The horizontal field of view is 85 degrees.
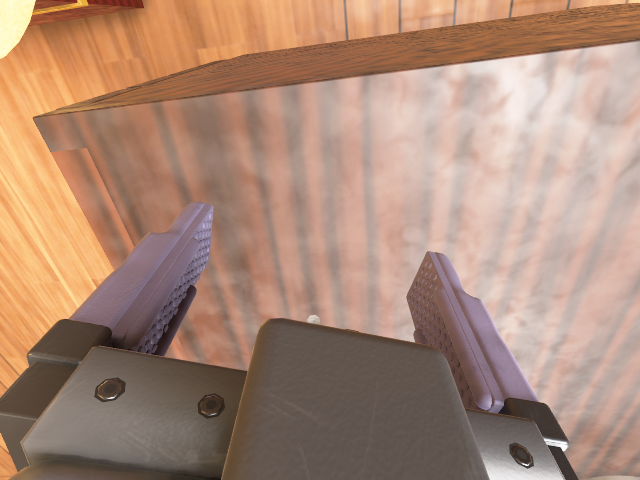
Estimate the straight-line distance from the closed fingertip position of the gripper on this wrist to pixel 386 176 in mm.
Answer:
188

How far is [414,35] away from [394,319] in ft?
1.825

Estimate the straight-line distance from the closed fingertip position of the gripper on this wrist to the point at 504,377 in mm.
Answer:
87

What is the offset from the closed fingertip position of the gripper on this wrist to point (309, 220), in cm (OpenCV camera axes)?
(-0.9, -2.6, 19.3)

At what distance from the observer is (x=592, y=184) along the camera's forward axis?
318 mm

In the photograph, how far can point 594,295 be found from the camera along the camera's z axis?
0.385 m

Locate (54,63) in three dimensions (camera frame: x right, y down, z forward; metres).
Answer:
(-0.770, -0.512, 1.005)

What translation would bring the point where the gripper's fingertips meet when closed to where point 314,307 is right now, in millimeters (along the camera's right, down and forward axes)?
(-5, 74, 256)

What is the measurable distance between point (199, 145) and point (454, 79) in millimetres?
225

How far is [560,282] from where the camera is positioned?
0.378 m

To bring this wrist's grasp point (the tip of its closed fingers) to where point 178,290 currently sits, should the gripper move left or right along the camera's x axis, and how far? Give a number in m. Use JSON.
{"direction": "left", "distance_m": 0.048}

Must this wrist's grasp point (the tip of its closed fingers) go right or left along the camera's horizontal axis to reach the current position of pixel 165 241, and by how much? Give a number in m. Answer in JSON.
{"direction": "left", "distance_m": 0.050}

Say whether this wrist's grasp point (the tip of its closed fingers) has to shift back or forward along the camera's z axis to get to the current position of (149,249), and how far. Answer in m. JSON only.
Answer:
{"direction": "back", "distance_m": 0.047}

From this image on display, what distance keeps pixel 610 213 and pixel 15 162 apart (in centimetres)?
157.7

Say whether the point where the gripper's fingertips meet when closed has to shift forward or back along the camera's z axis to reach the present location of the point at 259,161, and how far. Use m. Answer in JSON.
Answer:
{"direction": "forward", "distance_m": 0.163}

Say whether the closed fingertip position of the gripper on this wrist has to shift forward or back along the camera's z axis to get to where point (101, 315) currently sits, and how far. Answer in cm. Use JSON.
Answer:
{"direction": "back", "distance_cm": 7.3}

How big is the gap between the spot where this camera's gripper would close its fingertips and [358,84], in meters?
0.185

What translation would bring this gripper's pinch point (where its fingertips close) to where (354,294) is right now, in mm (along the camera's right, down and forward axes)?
(41, 57, 242)

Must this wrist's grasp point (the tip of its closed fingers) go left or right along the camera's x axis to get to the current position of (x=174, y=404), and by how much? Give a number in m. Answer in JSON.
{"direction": "left", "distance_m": 0.024}

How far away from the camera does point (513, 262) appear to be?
36.7 centimetres
